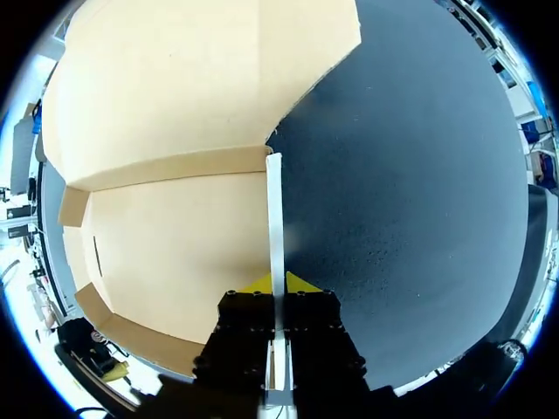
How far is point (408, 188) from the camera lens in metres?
0.10

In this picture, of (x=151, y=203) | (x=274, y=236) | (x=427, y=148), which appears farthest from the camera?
(x=151, y=203)

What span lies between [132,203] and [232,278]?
11.5 cm

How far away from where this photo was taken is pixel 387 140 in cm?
10.4

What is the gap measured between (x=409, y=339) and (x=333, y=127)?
0.20 m

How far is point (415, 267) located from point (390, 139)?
3.75 inches

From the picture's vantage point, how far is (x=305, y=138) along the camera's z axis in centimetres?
10.9

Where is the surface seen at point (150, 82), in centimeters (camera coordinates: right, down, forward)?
(-13.5, -13.1, 11.8)

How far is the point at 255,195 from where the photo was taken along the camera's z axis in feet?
0.38

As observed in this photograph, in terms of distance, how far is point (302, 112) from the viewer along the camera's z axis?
10.8 centimetres

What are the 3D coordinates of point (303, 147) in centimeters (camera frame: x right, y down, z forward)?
(1.4, -3.9, 11.0)

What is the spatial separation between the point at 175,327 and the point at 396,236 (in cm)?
20.4

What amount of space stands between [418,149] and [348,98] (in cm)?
6.4

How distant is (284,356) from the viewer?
80 mm

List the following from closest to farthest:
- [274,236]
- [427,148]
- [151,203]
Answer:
[274,236], [427,148], [151,203]

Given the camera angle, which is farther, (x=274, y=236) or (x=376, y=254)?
(x=376, y=254)

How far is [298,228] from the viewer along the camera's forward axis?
0.11 metres

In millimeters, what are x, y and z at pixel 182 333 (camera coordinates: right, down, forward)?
(-95, 118, 127)

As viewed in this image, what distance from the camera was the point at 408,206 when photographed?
10.5cm

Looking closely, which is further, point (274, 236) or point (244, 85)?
point (244, 85)

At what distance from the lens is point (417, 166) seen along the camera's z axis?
102 millimetres

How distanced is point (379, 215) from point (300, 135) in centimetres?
7.2

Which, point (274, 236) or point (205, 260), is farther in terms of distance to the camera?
point (205, 260)
